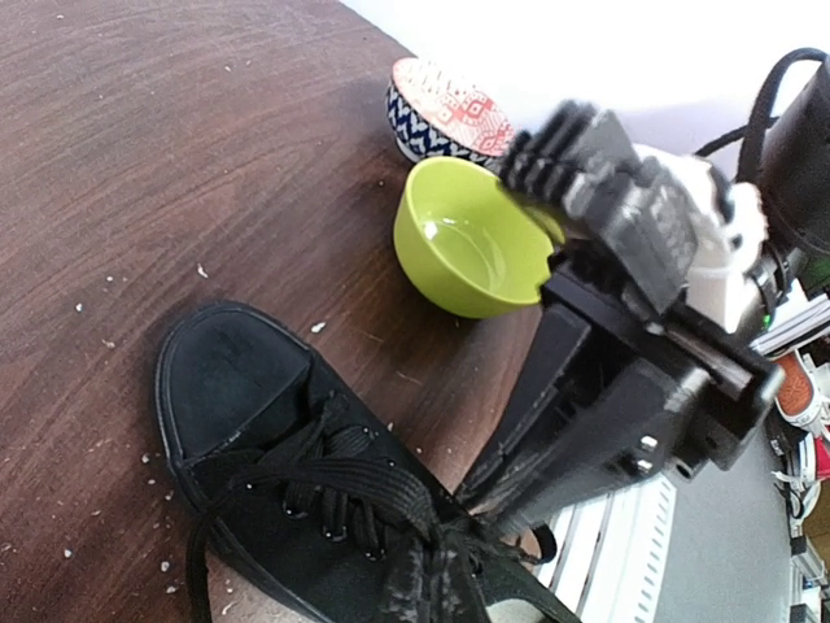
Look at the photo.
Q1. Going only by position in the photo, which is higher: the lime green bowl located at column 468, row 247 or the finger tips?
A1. The lime green bowl located at column 468, row 247.

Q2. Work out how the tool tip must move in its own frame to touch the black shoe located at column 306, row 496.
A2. Left: 44 mm, down: 27 mm, forward: 41 mm.

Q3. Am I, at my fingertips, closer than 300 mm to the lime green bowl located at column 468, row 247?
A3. Yes.

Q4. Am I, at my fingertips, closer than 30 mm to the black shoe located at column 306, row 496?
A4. No.

